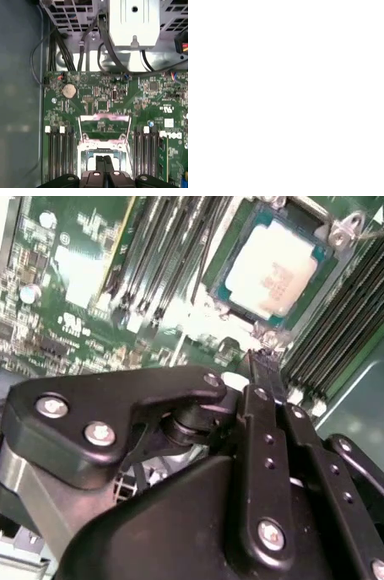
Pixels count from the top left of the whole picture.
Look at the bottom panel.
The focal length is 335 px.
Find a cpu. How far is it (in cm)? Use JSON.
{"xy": [273, 268], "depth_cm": 19.0}
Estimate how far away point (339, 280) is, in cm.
20.2
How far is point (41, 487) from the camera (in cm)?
6.6
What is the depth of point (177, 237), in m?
0.185
